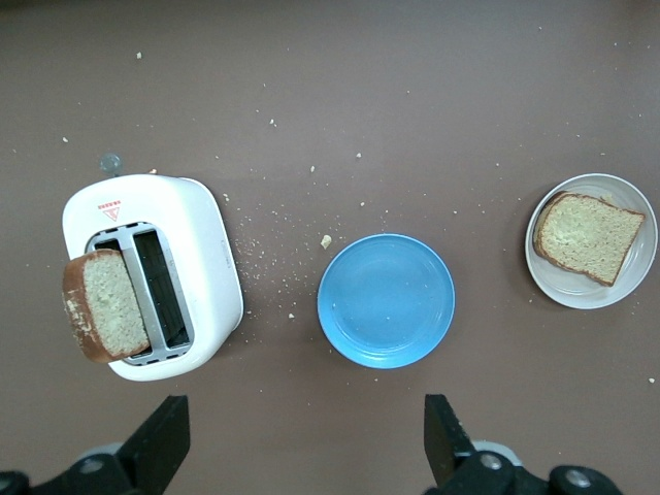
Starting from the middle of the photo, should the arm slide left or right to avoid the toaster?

Right.

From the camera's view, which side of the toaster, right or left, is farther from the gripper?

Left.

